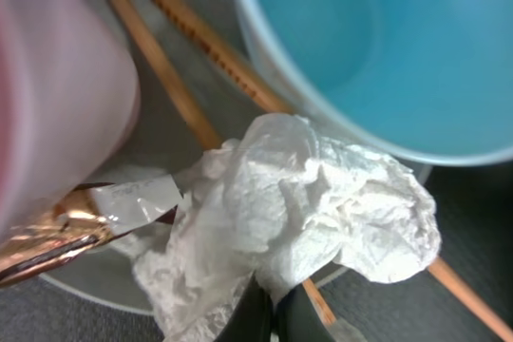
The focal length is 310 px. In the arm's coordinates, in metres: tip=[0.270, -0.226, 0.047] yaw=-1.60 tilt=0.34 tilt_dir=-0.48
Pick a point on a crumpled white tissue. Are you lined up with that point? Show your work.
Crumpled white tissue: pixel (296, 209)
Going straight down, the gripper lands at: (259, 226)
Error right in the picture ≈ 0.006 m
Error up in the picture ≈ 0.023 m
Picture right, in the arm's axes = (cos(yaw), sin(yaw)) = (cos(-1.60), sin(-1.60)) = (-0.029, -1.000)
Picture up, in the arm's axes = (-sin(yaw), cos(yaw)) = (1.000, -0.029)
Move = error right * picture right + error up * picture up = 0.006 * (-0.029, -1.000) + 0.023 * (1.000, -0.029) = (0.023, -0.007) m
Target = tip + move = (0.270, -0.226) + (0.023, -0.007) = (0.293, -0.233) m
Length of the move = sqrt(0.023^2 + (-0.007)^2) = 0.024 m
Lined up (within 0.02 m)? 0.024 >= 0.02, so no
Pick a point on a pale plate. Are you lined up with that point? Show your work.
Pale plate: pixel (86, 284)
Going straight down, the gripper lands at: (259, 226)
Error right in the picture ≈ -0.077 m
Error up in the picture ≈ -0.024 m
Picture right, in the arm's axes = (cos(yaw), sin(yaw)) = (cos(-1.60), sin(-1.60)) = (-0.029, -1.000)
Picture up, in the arm's axes = (-sin(yaw), cos(yaw)) = (1.000, -0.029)
Move = error right * picture right + error up * picture up = -0.077 * (-0.029, -1.000) + (-0.024) * (1.000, -0.029) = (-0.022, 0.078) m
Target = tip + move = (0.270, -0.226) + (-0.022, 0.078) = (0.248, -0.148) m
Length of the move = sqrt((-0.022)^2 + 0.078^2) = 0.081 m
Lined up (within 0.02 m)? 0.081 >= 0.02, so no
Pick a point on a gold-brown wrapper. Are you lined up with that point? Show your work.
Gold-brown wrapper: pixel (40, 237)
Going straight down, the gripper lands at: (259, 226)
Error right in the picture ≈ -0.068 m
Error up in the picture ≈ 0.015 m, after correcting for the viewing angle (in raw pixels, the point is below the landing spot)
Picture right, in the arm's axes = (cos(yaw), sin(yaw)) = (cos(-1.60), sin(-1.60)) = (-0.029, -1.000)
Picture up, in the arm's axes = (-sin(yaw), cos(yaw)) = (1.000, -0.029)
Move = error right * picture right + error up * picture up = -0.068 * (-0.029, -1.000) + 0.015 * (1.000, -0.029) = (0.017, 0.068) m
Target = tip + move = (0.270, -0.226) + (0.017, 0.068) = (0.287, -0.158) m
Length of the move = sqrt(0.017^2 + 0.068^2) = 0.070 m
Lined up (within 0.02 m)? 0.070 >= 0.02, so no
